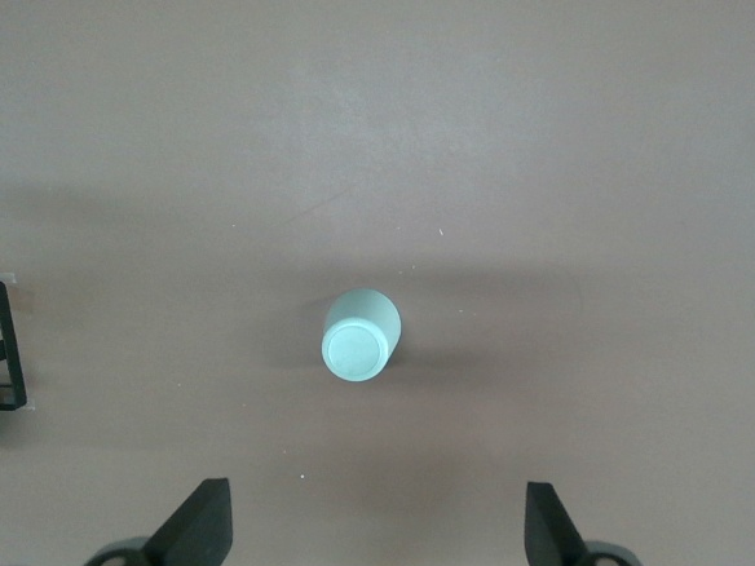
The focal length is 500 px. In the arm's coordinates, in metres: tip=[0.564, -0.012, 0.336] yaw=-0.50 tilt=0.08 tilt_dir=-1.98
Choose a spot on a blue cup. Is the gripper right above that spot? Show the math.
Blue cup: pixel (363, 323)
Going straight down, the gripper lands at: (399, 304)
Gap right in the picture ≈ -0.028 m
Gap up in the picture ≈ 0.001 m
Picture right, in the arm's axes = (cos(yaw), sin(yaw)) = (cos(-0.50), sin(-0.50)) = (0.878, -0.479)
Picture up, in the arm's axes = (-sin(yaw), cos(yaw)) = (0.479, 0.878)
Move = gap right × picture right + gap up × picture up = -0.028 × (0.878, -0.479) + 0.001 × (0.479, 0.878) = (-0.024, 0.014) m
New position = tip + move = (0.564, -0.012) + (-0.024, 0.014) = (0.540, 0.002) m
Length of the move = √((-0.024)² + 0.014²) = 0.028 m
Lined up (within 0.02 m)? 0.028 ≥ 0.02, so no
